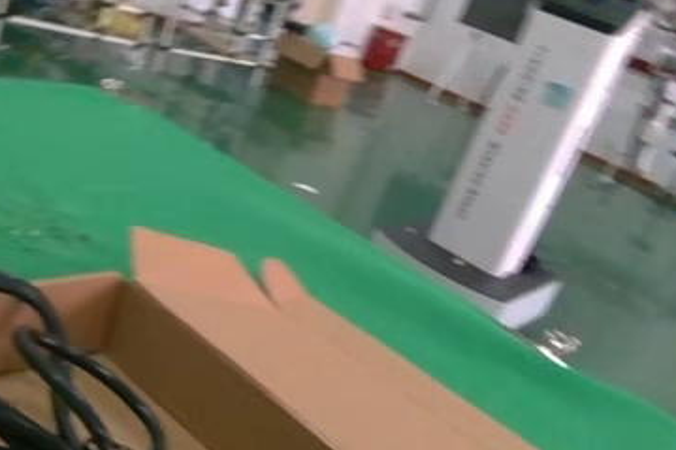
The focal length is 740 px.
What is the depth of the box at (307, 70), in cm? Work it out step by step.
True size ≈ 60.1 cm
Edge pixels: (279, 58), (350, 89)
Size in the image = √((350 - 279)² + (89 - 58)²) = 77 px
Distance from the camera = focal length × true size / size in the image = 740 × 60.1 / 77 = 577.6 cm
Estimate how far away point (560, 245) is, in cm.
416.2
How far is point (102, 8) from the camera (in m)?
4.58
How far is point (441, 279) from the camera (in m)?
2.29
